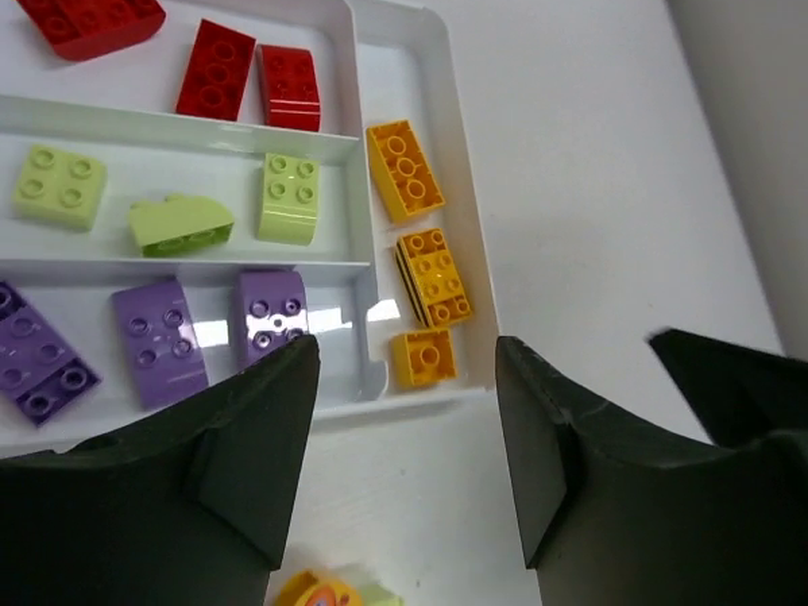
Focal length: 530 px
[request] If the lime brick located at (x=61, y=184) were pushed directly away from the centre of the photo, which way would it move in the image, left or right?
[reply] left
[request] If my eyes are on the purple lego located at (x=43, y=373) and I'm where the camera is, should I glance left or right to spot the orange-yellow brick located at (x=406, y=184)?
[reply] right
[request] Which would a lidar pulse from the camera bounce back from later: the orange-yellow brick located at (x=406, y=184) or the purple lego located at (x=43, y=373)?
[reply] the orange-yellow brick
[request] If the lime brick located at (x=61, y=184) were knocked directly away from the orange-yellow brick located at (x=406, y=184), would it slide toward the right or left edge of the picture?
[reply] left
